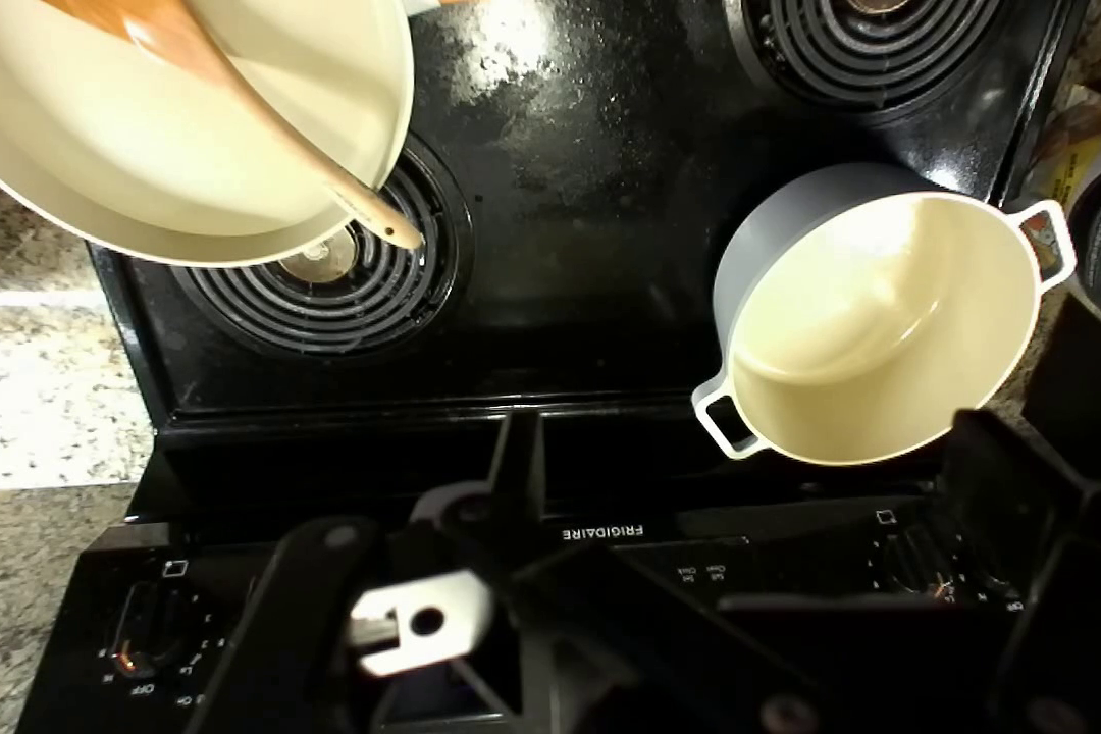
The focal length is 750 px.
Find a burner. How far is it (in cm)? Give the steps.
Position in the image: (335, 302)
Edges: (235, 335), (464, 207)
Apparent span = sqrt((464 - 235)^2 + (335 - 207)^2) = 262 px
Actual span: about 21.9 cm
Depth = focal length * actual span / apparent span = 750 * 21.9 / 262 = 62.7 cm
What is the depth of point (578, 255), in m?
0.632
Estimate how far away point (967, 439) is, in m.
0.153
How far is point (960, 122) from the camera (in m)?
0.614
